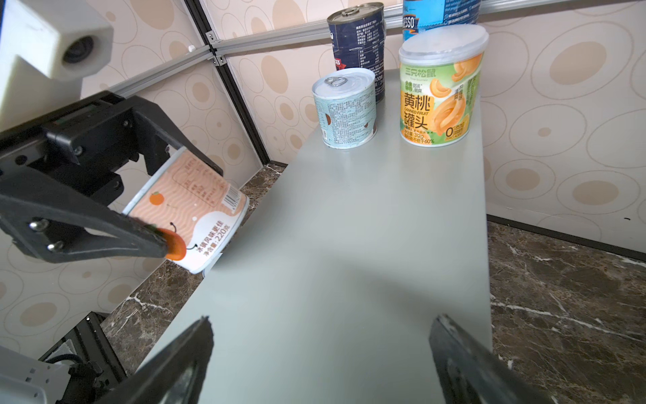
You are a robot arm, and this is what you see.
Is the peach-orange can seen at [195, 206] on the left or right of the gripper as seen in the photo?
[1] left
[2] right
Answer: [1]
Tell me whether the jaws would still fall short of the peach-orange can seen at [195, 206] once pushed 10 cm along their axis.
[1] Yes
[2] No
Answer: [2]
